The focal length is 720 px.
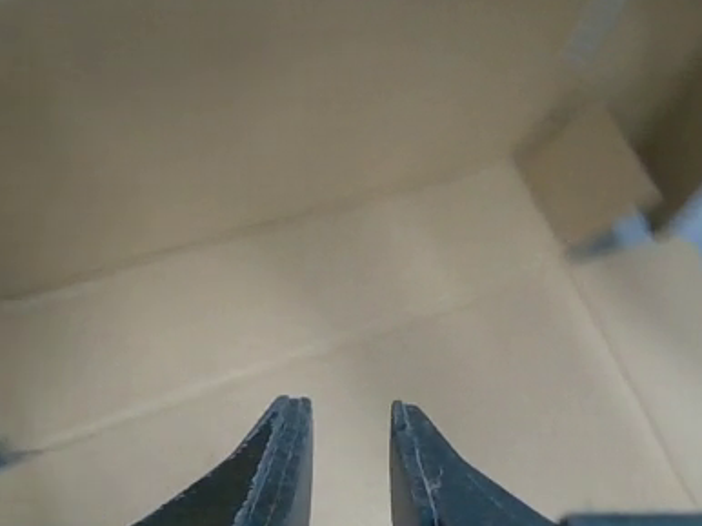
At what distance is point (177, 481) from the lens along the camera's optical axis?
0.871 ft

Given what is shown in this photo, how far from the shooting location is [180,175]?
26.8cm

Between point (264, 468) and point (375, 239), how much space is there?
0.239m

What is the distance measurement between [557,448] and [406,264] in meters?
0.108

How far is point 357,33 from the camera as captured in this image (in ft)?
0.803

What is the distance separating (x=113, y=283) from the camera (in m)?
0.296

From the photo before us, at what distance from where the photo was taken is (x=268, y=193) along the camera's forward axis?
0.304 metres

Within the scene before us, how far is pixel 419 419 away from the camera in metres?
0.132

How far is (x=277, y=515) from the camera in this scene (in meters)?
0.085

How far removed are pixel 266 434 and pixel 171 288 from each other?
0.190 m

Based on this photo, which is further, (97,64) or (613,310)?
(613,310)

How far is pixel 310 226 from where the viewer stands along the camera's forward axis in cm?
33.1

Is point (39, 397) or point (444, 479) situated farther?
point (39, 397)

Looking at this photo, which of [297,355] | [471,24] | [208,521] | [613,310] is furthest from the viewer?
[613,310]

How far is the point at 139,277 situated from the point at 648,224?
0.858 ft

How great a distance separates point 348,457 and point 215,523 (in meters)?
0.210

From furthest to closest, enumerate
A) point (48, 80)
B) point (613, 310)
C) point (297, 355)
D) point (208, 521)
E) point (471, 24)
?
point (613, 310)
point (297, 355)
point (471, 24)
point (48, 80)
point (208, 521)

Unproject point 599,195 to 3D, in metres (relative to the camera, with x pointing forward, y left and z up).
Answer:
(0.347, -0.120, 0.032)

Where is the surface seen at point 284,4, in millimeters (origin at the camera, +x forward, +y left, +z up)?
(220, 20, 76)

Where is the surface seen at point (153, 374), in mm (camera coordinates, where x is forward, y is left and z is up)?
(282, 78, -44)

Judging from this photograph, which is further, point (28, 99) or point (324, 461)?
point (324, 461)

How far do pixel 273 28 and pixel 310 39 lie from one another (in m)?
0.015

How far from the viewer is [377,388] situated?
0.993 feet
